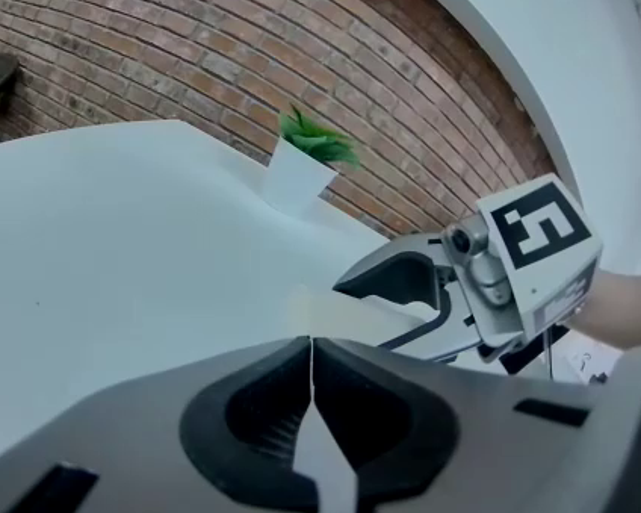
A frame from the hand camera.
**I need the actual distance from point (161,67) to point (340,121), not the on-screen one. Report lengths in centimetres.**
55.3

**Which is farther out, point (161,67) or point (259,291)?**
point (161,67)

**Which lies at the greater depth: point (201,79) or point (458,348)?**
point (201,79)

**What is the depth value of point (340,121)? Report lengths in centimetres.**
59.1

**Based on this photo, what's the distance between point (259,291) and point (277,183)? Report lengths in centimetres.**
19.1

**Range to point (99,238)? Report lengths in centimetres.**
12.2

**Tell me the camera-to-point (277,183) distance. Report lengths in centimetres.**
32.2

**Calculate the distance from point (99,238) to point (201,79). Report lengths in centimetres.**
60.9

